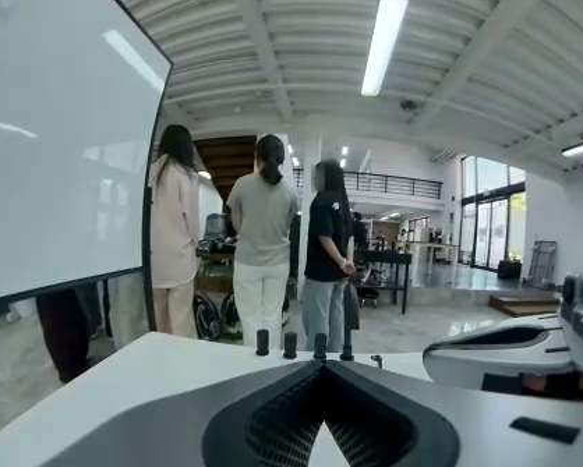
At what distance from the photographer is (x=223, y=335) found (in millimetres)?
1774

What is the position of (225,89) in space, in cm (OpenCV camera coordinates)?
(-83.5, -175.6, 235.4)

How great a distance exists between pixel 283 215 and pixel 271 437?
115.3cm

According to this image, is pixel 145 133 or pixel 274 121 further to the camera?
pixel 274 121

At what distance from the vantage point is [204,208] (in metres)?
5.20

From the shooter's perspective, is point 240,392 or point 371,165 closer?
point 240,392

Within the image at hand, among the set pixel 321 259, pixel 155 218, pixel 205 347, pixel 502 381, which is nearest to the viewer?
pixel 502 381

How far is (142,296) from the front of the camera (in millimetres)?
1169

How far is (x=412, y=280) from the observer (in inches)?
123.42

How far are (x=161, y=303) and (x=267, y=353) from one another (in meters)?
0.85

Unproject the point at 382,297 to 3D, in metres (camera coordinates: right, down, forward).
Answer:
(1.399, 0.977, 2.936)

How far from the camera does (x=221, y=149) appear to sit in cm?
408.4

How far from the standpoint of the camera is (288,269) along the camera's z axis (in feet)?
4.11

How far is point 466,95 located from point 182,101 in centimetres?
370.1

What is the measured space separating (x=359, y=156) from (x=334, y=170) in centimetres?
387.8

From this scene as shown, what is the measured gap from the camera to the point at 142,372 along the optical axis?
1.585 ft

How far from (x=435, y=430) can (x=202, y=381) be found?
0.65 m

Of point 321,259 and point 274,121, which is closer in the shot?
point 321,259

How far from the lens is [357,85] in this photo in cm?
223.8

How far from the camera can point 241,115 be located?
10.542 ft

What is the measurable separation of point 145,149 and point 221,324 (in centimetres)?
153.4

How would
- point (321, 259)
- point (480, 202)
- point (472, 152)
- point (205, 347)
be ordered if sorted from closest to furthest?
1. point (205, 347)
2. point (321, 259)
3. point (472, 152)
4. point (480, 202)

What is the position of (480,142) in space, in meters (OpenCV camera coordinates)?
(2.990, -1.609, 2.550)
